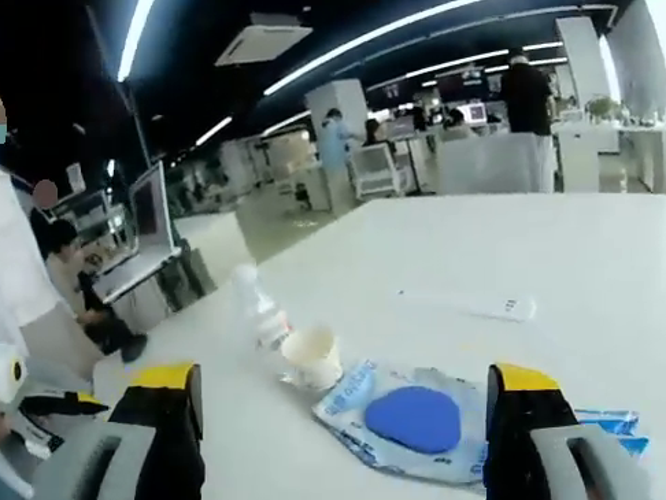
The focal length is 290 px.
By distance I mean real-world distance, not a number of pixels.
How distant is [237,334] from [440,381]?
39.5cm

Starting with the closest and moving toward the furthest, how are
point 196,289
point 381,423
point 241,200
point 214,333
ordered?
point 381,423 → point 214,333 → point 196,289 → point 241,200

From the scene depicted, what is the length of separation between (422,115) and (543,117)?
5.584ft

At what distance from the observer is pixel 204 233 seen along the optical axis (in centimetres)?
203.7

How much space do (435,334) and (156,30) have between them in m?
3.433

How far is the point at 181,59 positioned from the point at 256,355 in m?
3.844

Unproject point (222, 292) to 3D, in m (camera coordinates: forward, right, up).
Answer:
(0.762, -0.307, -0.120)

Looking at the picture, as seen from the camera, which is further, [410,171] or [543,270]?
[410,171]

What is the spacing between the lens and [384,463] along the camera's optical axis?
0.718 feet

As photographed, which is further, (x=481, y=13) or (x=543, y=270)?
(x=481, y=13)

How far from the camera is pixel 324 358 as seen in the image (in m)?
0.294

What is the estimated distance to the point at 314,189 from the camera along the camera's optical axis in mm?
4670

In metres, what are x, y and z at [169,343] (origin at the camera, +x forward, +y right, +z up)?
(0.564, -0.376, -0.217)

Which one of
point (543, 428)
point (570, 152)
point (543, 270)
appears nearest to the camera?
point (543, 428)

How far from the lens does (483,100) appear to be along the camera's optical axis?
8.833ft

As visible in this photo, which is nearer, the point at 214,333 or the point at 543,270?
the point at 543,270

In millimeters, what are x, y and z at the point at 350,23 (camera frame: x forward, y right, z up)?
(3157, 224, 3175)

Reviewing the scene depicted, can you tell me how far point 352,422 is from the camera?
278 millimetres

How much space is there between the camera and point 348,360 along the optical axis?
39.2cm

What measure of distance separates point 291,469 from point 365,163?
3.071 meters

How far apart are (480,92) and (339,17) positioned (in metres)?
2.083

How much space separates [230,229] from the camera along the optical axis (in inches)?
85.35

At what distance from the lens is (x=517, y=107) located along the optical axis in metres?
1.921
